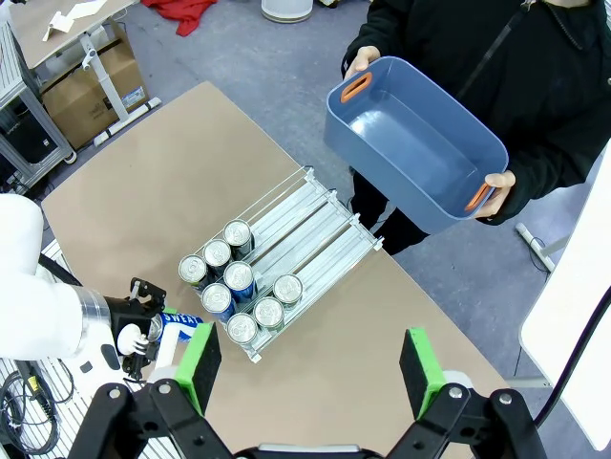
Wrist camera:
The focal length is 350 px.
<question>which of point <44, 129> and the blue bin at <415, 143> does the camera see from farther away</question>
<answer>point <44, 129></answer>
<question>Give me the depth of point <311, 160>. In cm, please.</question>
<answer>188.2 cm</answer>
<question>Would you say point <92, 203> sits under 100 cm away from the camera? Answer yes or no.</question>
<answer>yes</answer>
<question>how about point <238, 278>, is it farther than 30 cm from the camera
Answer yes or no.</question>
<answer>yes</answer>
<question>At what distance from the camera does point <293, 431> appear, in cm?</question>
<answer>62.3 cm</answer>
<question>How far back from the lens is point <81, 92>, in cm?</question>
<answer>149.7 cm</answer>
